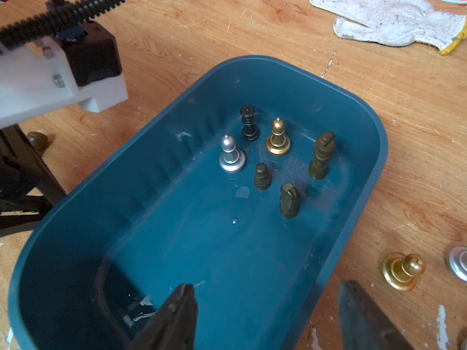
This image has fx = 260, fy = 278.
Is the silver pawn near (232, 159) positioned less than 90 mm from the arm's fingertips? Return a boolean.
Answer:
False
how far left or right do the fingers have to go to be in line with the gold pawn near (278, 140)
Reply in plain English.
Answer:
10 mm right, roughly.
if the hand moves 310 mm straight ahead, does it still fall short of the gold pawn near (278, 140)
Return a boolean.
Answer:
False
